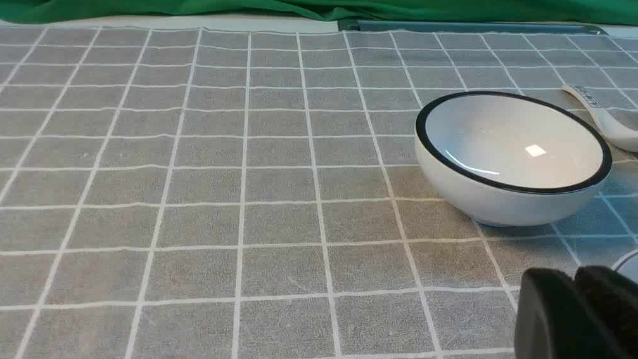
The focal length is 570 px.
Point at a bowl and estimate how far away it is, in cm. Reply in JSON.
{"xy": [516, 160], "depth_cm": 36.7}
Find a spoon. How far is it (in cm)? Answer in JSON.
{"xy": [634, 141], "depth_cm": 42.2}
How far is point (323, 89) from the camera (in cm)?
47.8
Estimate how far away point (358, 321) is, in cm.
28.3
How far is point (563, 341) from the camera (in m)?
0.090
